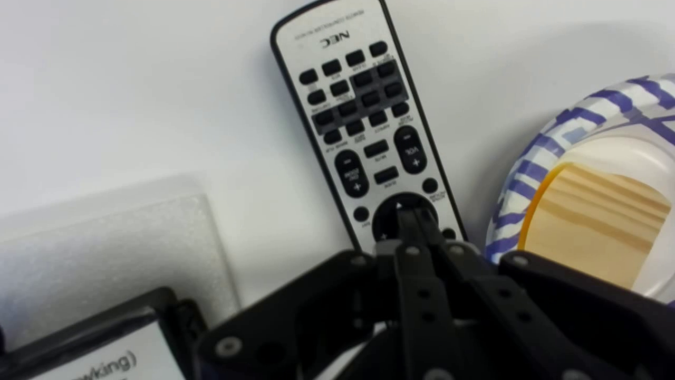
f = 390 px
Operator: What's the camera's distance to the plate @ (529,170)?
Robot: 16.5 centimeters
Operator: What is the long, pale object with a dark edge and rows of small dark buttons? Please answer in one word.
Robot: Remote
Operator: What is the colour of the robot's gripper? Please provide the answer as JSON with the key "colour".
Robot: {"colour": "black"}
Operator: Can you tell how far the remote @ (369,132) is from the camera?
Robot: 17.0 centimeters
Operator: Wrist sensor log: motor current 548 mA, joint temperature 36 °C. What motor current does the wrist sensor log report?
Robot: The reported motor current is 548 mA.
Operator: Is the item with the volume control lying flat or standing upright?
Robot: It is lying flat.
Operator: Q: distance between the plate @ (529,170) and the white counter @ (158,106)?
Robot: 16.7 centimeters
